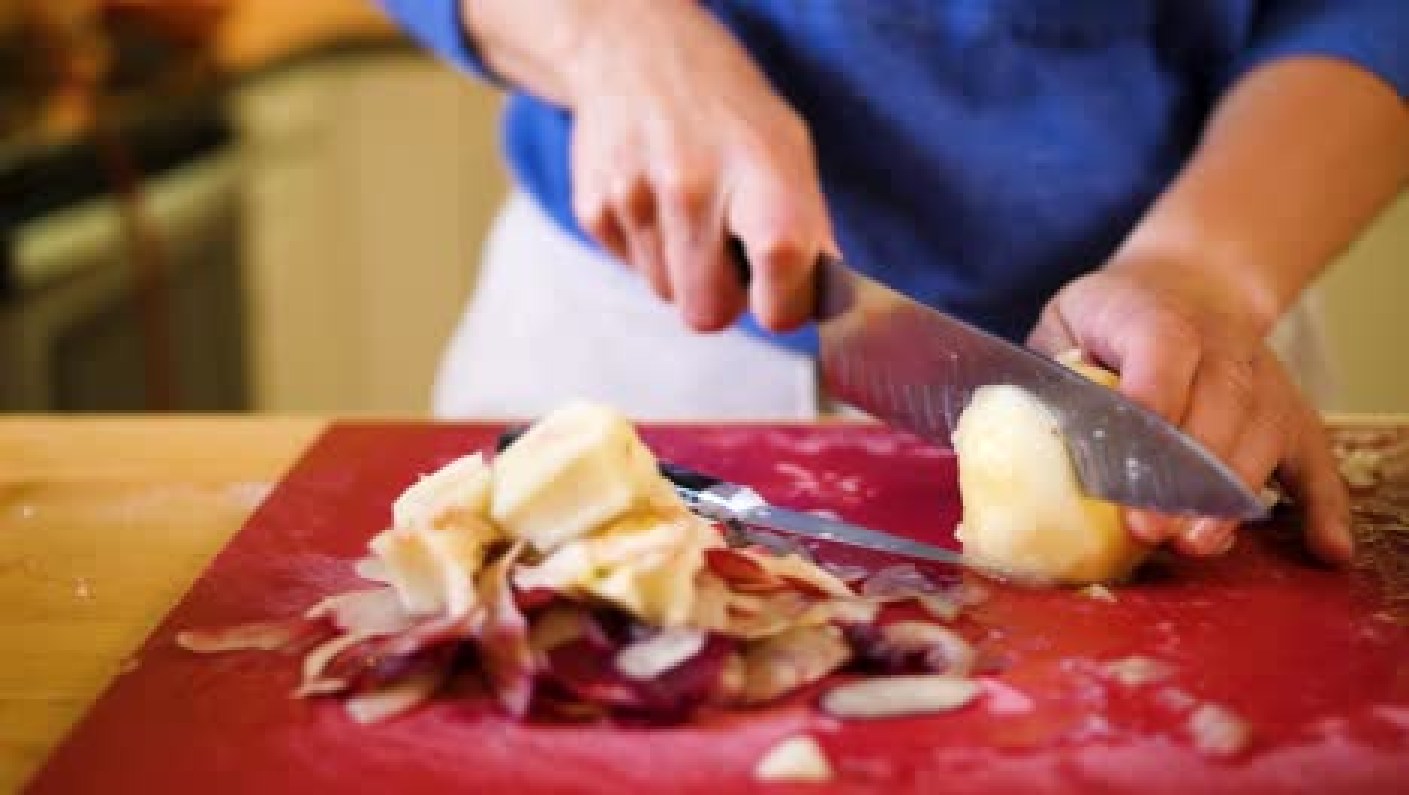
Input: i need the depth for the white apron
Report lengths in cm. Roughly is fine. Digits only.
Output: 127
Input: How much distance separates the camera from the peeled fruit near [1034, 498]? Report lengths in cm. Roughly is fine. Digits only.
Output: 92
Input: Is the gap between the camera and the knife near [772, 516] smaller than 58 centimetres? Yes or no?
Output: No
Input: The apple slice near [898, 697] or the point at [564, 347], which one's closer?
Output: apple slice near [898, 697]
Input: Which one is closer up, the point at [1052, 257] or the point at [820, 609]?
Output: point at [820, 609]
Input: What is the depth value of the point at [164, 492]? Report lengths in cm. Roughly is fine. Digits only.
Output: 105
